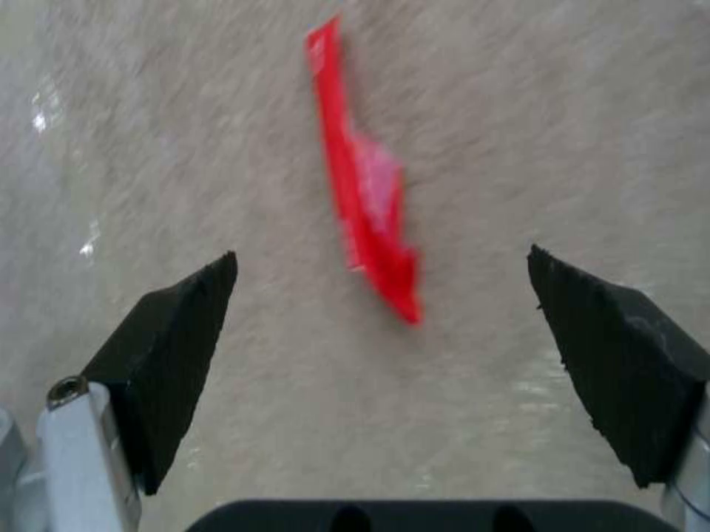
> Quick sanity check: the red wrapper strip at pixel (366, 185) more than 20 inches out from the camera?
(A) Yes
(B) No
B
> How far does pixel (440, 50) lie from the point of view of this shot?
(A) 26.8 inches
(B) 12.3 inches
B
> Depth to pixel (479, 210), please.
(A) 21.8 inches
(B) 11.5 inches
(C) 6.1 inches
B
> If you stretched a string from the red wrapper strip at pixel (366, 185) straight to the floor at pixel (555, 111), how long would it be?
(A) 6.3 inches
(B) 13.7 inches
A
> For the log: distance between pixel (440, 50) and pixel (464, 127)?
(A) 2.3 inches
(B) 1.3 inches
A
